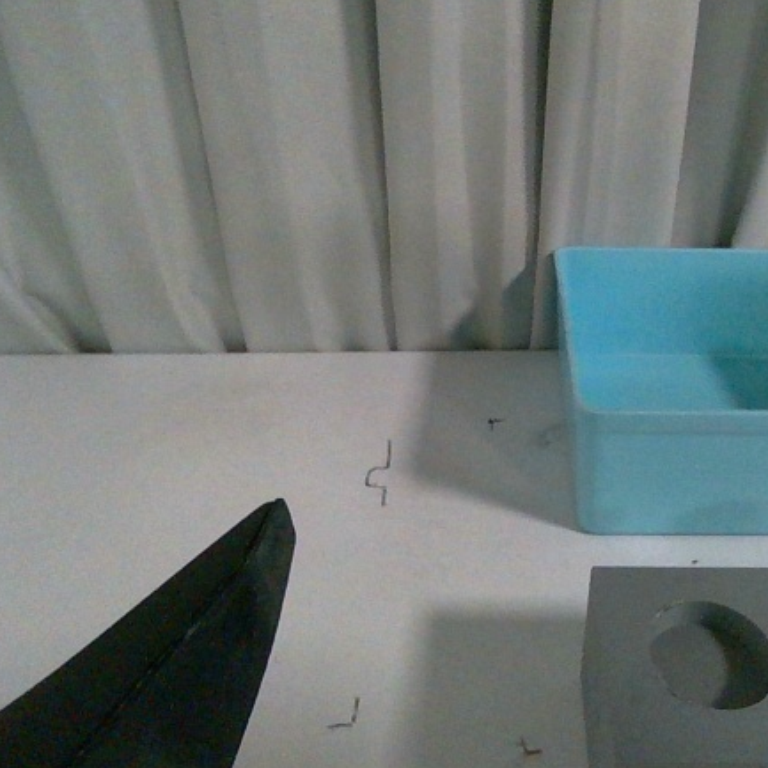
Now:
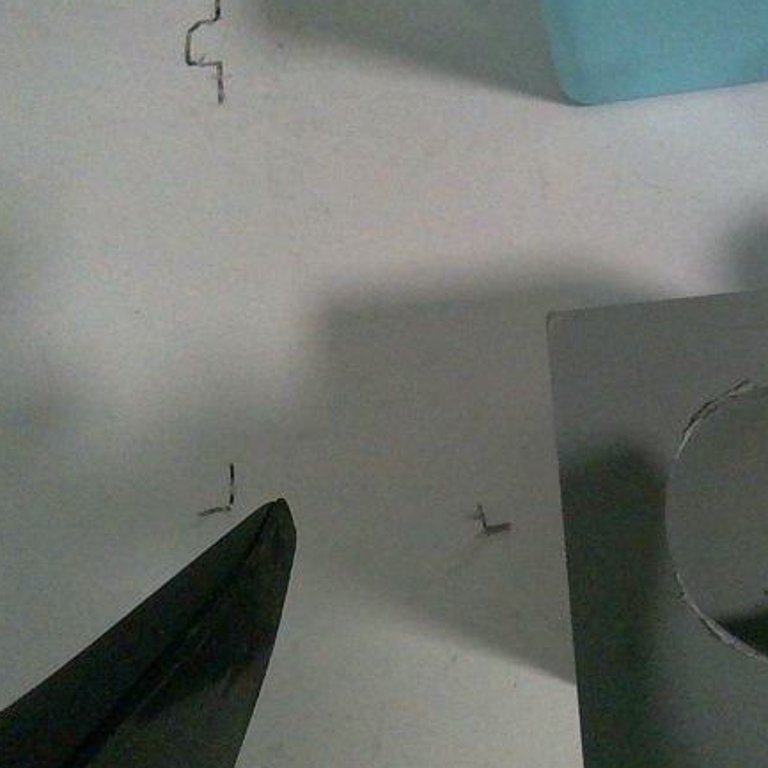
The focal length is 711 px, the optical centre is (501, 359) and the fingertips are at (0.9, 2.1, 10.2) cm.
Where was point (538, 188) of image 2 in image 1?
[564, 569]
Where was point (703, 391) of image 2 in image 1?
[663, 599]
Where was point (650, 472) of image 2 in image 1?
[640, 626]
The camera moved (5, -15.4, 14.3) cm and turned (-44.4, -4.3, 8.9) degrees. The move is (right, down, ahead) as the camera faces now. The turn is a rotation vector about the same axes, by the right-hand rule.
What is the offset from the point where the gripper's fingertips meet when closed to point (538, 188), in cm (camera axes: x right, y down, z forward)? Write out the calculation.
In image 1: (564, 569)
Lens distortion: small
Without the rotation = (564, 569) rotated by (44.4, 4.3, -8.9) degrees = (616, -36)
Parallax in y = -36 - 188 = -224 px
Pixels from centre = -36 - 359 = -395 px
Depth = (focal length * move down - pixels from centre * move ahead) / parallax = (711 * (-15.4) - (-395) * 14.3) / (-224) = (-10949.4 - (-5648.5)) / (-224) = -5300.9 / (-224) = 23.7 cm
Right of the camera = (x - centre x) * depth / focal length = (538 - 501) * 23.7 / 711 = 1.2 cm
Down from the camera = (y - centre y) * depth / focal length = (188 - 359) * 23.7 / 711 = -5.7 cm
Offset = (right, down, depth) - fingertips = (1.2, -5.7, 23.7) - (0.9, 2.1, 10.2) = (0.3, -7.8, 13.5) cm
Would the fingertips close on that exact spot? no
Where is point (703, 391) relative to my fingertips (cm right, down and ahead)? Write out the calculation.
In image 1: (663, 599)
Lens distortion: small
Without the rotation = (663, 599) rotated by (44.4, 4.3, -8.9) degrees = (727, -20)
Parallax in y = -20 - 391 = -411 px
Pixels from centre = -20 - 359 = -379 px
Depth = (focal length * move down - pixels from centre * move ahead) / parallax = (711 * (-15.4) - (-379) * 14.3) / (-411) = (-10949.4 - (-5419.7)) / (-411) = -5529.7 / (-411) = 13.5 cm
Right of the camera = (x - centre x) * depth / focal length = (703 - 501) * 13.5 / 711 = 3.8 cm
Down from the camera = (y - centre y) * depth / focal length = (391 - 359) * 13.5 / 711 = 0.6 cm
Offset = (right, down, depth) - fingertips = (3.8, 0.6, 13.5) - (0.9, 2.1, 10.2) = (2.9, -1.5, 3.3) cm
Would the fingertips close on that exact spot? no
